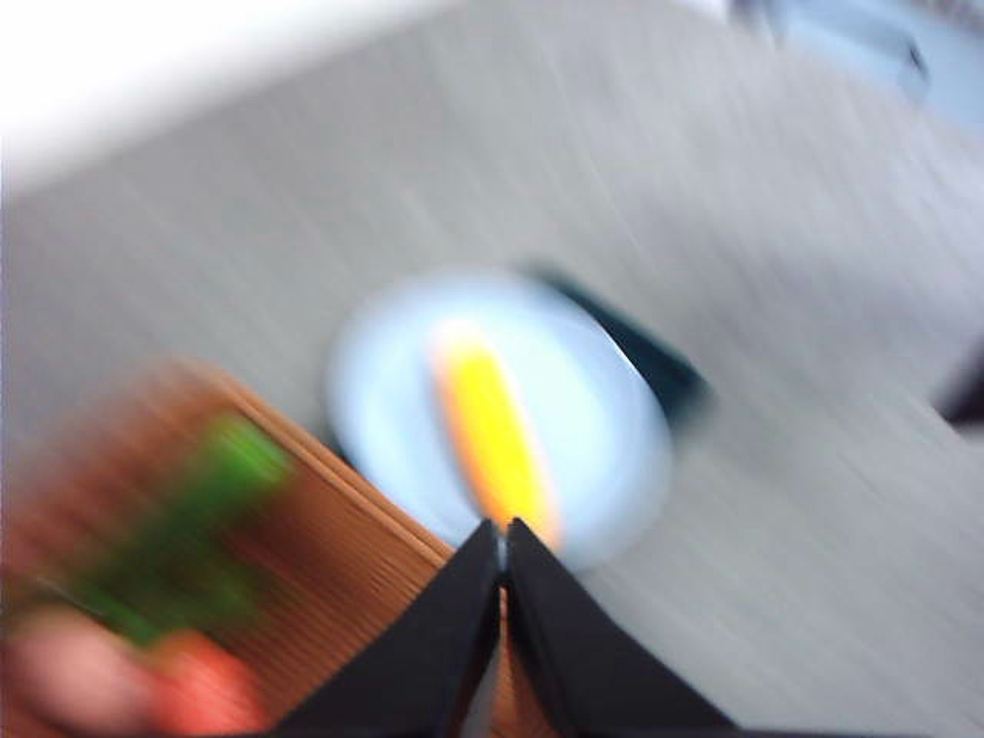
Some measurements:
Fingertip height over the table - 28 centimeters
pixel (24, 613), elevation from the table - 5 centimeters
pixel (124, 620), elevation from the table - 4 centimeters
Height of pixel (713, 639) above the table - 0 centimeters
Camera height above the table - 40 centimeters
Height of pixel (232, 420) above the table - 6 centimeters
